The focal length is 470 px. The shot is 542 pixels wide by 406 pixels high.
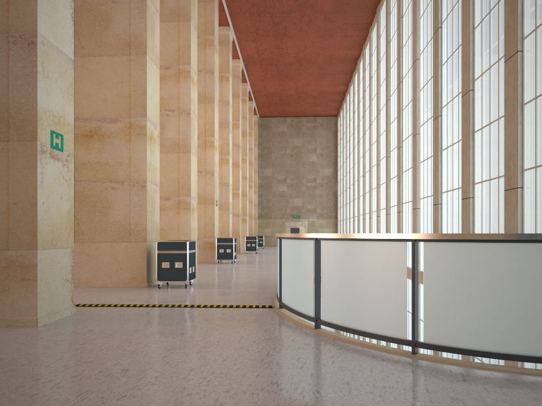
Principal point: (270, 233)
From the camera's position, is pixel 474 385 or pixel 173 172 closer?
pixel 474 385

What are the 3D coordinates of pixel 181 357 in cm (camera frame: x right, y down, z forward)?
(-127, 177, 666)

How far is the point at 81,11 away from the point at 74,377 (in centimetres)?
1400

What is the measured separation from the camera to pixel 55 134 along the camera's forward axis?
31.3 ft

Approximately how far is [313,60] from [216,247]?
2309 centimetres

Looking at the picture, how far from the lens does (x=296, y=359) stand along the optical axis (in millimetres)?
6578

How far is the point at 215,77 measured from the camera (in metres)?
29.0

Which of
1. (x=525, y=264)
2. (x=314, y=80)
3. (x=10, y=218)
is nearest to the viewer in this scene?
(x=525, y=264)

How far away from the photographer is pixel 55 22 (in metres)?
9.53

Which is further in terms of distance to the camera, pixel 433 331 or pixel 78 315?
pixel 78 315

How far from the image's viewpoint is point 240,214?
4203 cm

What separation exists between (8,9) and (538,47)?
1168 centimetres

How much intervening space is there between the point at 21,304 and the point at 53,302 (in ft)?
2.21

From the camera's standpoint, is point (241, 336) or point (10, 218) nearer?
point (241, 336)

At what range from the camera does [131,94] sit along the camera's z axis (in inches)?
609

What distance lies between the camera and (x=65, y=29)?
995 cm

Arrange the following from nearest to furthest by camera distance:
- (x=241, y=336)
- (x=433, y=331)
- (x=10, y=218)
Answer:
(x=433, y=331)
(x=241, y=336)
(x=10, y=218)

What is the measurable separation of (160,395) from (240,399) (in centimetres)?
89

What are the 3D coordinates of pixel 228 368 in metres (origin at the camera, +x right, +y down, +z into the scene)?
(-0.56, 1.77, 6.12)

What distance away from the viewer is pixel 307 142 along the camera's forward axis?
2457 inches

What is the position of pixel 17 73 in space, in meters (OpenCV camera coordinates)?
(-4.81, -3.04, 8.88)

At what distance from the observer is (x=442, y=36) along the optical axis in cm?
1851

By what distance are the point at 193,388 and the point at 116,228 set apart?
1123 centimetres
